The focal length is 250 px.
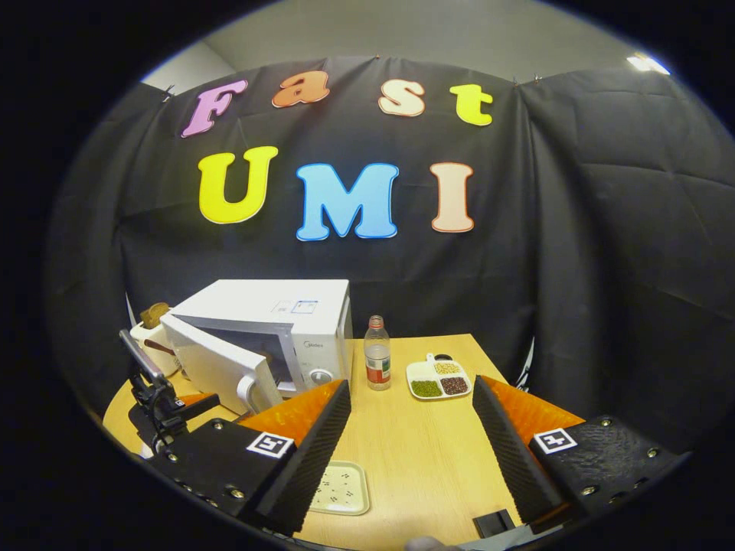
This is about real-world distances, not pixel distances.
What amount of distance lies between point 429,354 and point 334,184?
0.68m

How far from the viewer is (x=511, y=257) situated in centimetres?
80.4

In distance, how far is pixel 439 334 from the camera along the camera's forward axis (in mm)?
888

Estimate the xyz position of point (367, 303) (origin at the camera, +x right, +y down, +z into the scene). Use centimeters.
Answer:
(-0.2, 11.2, 86.1)

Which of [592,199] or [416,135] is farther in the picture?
[416,135]

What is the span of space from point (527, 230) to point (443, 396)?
72.2 cm

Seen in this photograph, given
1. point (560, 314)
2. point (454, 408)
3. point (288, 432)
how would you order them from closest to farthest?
point (288, 432) → point (454, 408) → point (560, 314)

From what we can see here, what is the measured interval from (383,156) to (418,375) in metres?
0.78

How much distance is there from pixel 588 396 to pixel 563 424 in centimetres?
87.8

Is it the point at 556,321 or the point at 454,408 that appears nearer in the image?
the point at 454,408

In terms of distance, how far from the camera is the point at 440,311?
34.09 inches

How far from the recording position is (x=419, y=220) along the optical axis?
0.81 m

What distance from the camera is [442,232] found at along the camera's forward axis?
2.667 feet

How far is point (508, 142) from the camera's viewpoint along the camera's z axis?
0.71m

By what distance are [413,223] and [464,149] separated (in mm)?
384

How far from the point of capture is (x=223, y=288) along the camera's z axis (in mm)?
618

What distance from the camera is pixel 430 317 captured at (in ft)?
2.86

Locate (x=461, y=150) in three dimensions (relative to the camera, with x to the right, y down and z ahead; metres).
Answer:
(0.323, -0.529, 0.743)

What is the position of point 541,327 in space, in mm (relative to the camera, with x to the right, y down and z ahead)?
(613, 211, 693)

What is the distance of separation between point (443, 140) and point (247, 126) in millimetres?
748

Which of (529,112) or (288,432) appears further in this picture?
(529,112)

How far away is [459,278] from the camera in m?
0.84

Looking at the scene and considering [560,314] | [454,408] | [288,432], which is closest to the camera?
[288,432]
